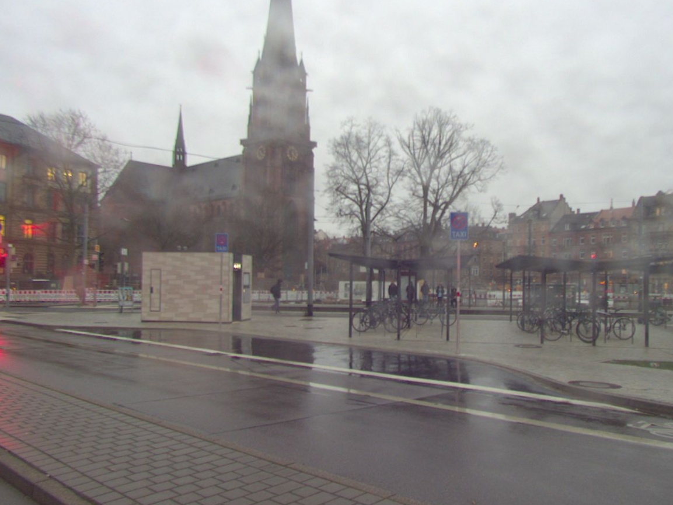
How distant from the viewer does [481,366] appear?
36.8ft

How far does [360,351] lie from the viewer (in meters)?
14.1

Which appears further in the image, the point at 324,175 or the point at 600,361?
the point at 324,175

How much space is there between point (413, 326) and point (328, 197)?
1648 inches

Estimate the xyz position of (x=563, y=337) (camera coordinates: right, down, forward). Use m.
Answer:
(7.06, 2.55, 17.50)

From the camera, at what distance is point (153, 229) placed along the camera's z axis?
8141cm

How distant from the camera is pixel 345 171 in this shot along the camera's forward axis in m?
68.6

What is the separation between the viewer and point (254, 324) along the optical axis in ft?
81.5

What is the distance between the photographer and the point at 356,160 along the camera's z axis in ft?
215

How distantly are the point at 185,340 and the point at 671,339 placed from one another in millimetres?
17927

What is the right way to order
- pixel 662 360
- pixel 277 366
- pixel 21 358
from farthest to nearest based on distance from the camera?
pixel 662 360 > pixel 21 358 > pixel 277 366

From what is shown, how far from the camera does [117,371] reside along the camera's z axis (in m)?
10.5

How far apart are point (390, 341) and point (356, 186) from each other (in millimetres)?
53983

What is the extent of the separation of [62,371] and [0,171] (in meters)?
82.2

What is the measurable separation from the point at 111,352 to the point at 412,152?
51.1m

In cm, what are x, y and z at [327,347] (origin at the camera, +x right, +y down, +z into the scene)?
(-21, 239, 1510)

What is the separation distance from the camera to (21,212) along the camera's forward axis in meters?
69.9

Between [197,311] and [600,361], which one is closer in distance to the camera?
[600,361]

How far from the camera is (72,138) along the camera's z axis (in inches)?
2747

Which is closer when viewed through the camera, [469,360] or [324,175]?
[469,360]

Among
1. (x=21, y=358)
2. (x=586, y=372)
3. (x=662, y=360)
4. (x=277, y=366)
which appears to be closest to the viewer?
(x=586, y=372)

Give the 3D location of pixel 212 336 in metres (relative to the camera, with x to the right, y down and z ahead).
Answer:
(-4.92, 3.29, 23.75)

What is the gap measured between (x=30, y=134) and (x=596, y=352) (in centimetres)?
6954
